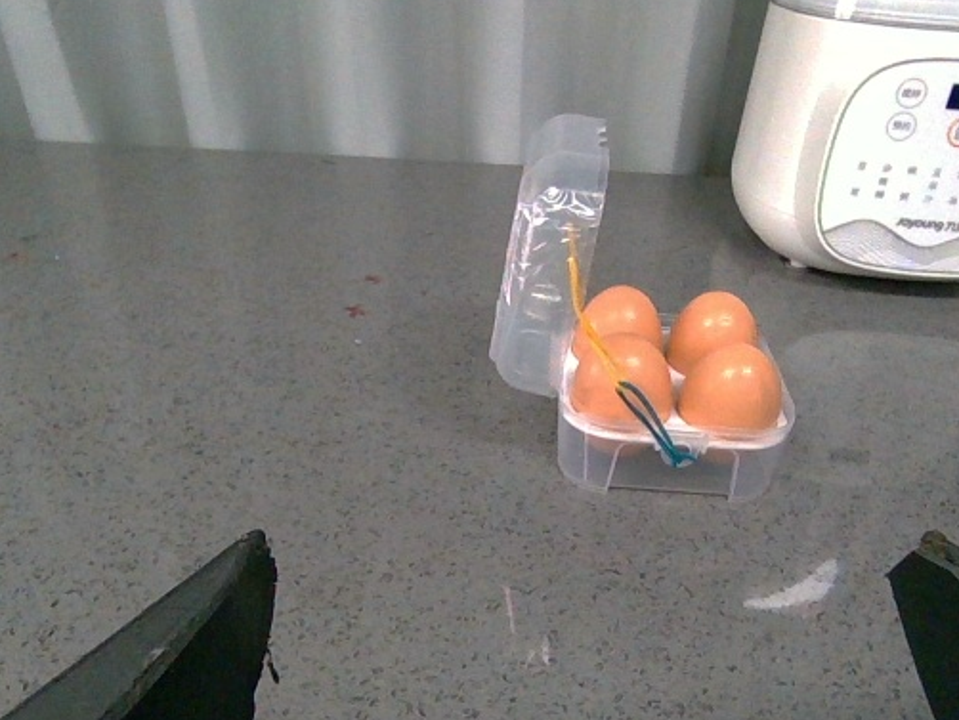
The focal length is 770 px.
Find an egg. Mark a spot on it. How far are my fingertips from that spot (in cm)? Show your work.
Where the fingertips would meet: at (583, 560), depth: about 10.2 cm
Egg: at (715, 321), depth: about 34.6 cm
Forward = object depth - fingertip depth = 34.6 - 10.2 = 24.4 cm
Right of the fingertips: about 8.1 cm
Down from the fingertips: about -5.7 cm
Distance = sqrt(forward^2 + right^2 + down^2) = sqrt(24.4^2 + 8.1^2 + (-5.7)^2) = 26.3 cm
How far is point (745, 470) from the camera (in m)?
0.317
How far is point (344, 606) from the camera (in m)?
0.267
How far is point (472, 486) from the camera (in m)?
0.326
